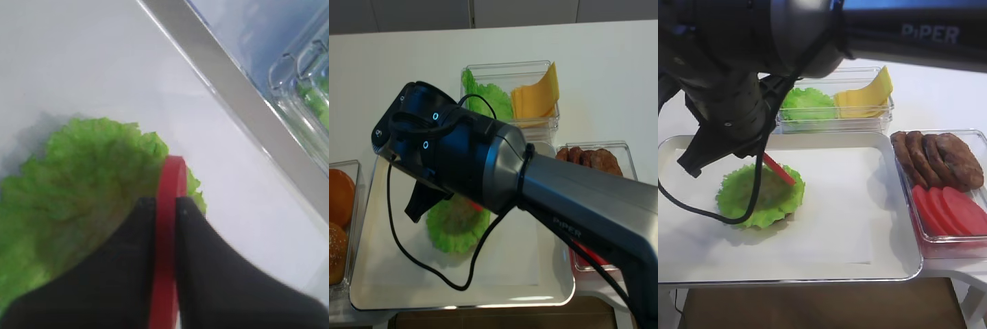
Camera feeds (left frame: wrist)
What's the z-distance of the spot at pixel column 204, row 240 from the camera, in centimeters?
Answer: 8.7 centimeters.
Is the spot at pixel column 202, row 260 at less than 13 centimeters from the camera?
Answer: Yes.
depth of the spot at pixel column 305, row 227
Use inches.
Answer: 10.0 inches.
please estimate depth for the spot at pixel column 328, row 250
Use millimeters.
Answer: 261 millimeters.
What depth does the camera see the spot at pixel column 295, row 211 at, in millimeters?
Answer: 251 millimeters.
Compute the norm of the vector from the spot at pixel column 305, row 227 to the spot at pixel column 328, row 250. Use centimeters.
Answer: 2.9 centimeters.
